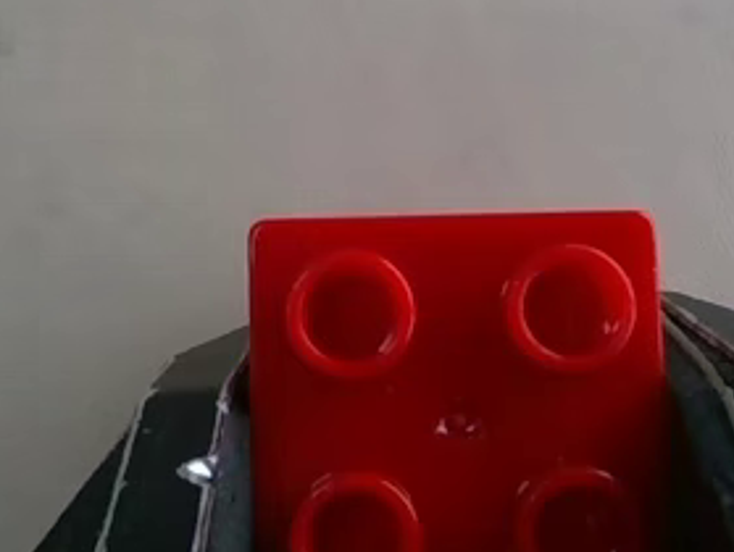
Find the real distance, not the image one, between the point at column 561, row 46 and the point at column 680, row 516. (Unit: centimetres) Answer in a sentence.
Between the point at column 561, row 46 and the point at column 680, row 516, the distance is 6.5 centimetres.
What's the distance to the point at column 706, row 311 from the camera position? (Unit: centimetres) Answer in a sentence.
The point at column 706, row 311 lies at roughly 8.7 centimetres from the camera.
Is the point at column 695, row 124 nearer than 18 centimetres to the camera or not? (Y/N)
Y
